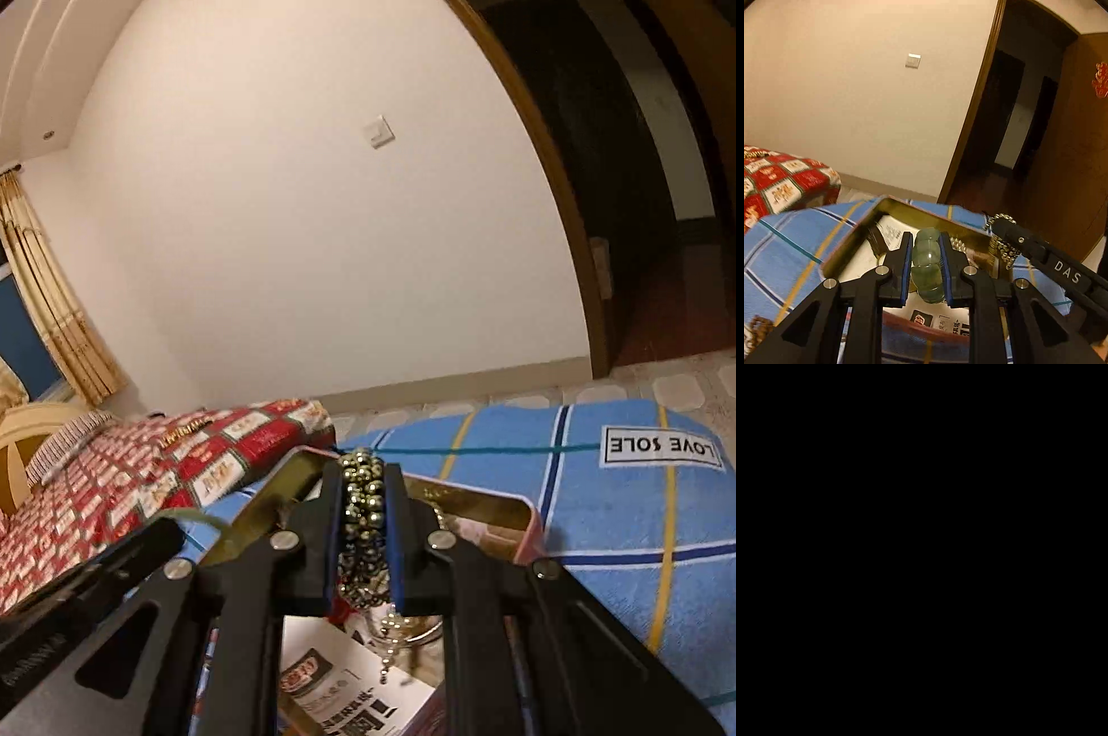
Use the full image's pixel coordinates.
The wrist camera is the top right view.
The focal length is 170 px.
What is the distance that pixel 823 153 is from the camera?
4.114 ft

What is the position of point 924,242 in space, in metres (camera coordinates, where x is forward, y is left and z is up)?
(0.118, 0.001, -0.044)

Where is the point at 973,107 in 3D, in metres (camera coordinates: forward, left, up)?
(1.073, -0.325, 0.510)

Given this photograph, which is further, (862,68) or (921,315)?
(862,68)

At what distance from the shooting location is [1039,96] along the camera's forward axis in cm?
222.4

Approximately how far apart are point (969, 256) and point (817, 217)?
0.238m

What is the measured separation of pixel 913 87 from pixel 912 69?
138 mm

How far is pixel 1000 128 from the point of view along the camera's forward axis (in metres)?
2.626

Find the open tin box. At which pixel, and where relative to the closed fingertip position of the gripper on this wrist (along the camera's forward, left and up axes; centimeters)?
[855, 238], offset (6.1, 8.4, -2.5)

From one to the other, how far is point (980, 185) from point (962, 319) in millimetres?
2153

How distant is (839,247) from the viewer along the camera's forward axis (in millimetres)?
154

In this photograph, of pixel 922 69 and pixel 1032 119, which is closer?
pixel 922 69

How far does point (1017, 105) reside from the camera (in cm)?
241.3

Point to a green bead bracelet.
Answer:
[927, 263]

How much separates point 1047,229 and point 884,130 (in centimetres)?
139.4

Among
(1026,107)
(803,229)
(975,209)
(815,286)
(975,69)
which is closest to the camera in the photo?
(815,286)

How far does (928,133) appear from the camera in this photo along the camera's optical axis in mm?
1179

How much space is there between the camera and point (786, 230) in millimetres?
175

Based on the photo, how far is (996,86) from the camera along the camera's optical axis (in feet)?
7.553
